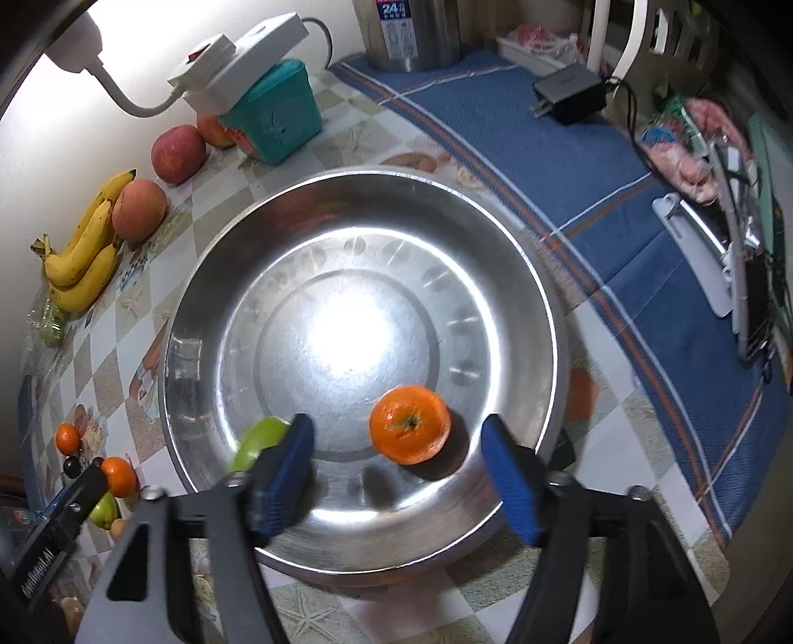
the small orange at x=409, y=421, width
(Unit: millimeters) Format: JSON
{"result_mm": 36}
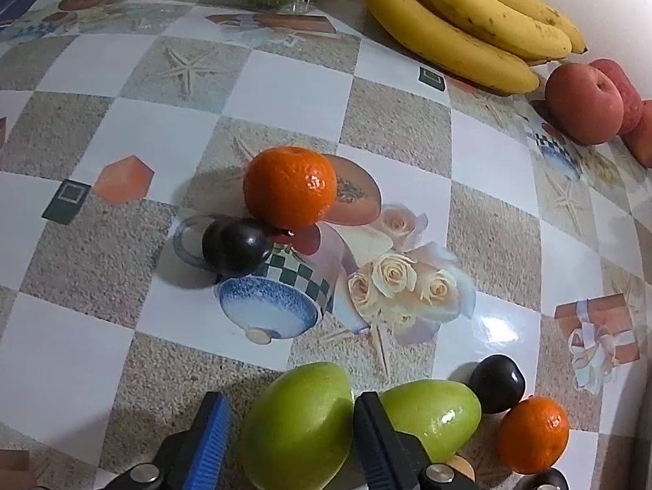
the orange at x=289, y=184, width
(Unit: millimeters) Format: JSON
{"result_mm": 38}
